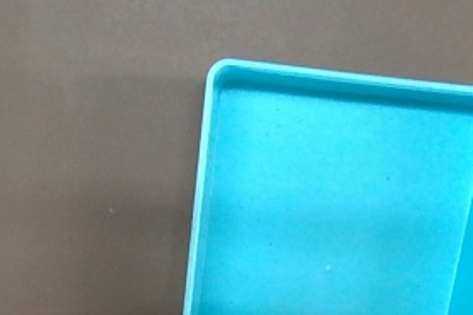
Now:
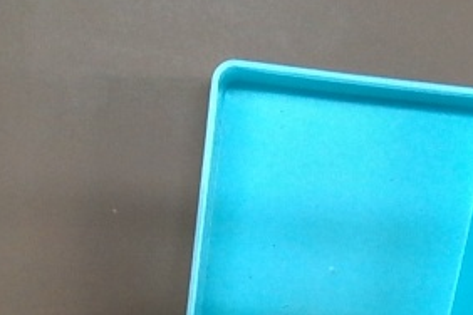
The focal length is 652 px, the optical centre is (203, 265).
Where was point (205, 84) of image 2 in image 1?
[200, 84]
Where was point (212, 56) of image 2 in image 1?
[207, 55]
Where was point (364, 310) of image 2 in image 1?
[362, 309]
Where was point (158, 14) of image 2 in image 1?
[153, 13]
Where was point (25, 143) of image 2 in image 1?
[22, 143]
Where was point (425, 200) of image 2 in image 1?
[421, 198]
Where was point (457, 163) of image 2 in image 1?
[453, 161]
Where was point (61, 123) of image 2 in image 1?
[57, 123]
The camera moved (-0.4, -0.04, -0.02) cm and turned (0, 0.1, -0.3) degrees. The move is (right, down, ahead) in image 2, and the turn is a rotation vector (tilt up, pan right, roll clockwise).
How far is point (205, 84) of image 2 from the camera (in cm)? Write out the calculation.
Same point in image 1: (200, 84)
Lens distortion: small
Without the rotation = (200, 84) rotated by (0, -0.1, 0.3) degrees = (200, 84)
Disparity in x = 200 - 205 = -5 px, too small to triangulate
Depth ≈ 52.3 cm
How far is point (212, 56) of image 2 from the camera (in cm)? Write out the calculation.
Same point in image 1: (207, 55)
Lens distortion: small
Without the rotation = (207, 55) rotated by (0, -0.1, 0.3) degrees = (207, 55)
Disparity in x = 207 - 212 = -5 px, too small to triangulate
Depth ≈ 51.7 cm
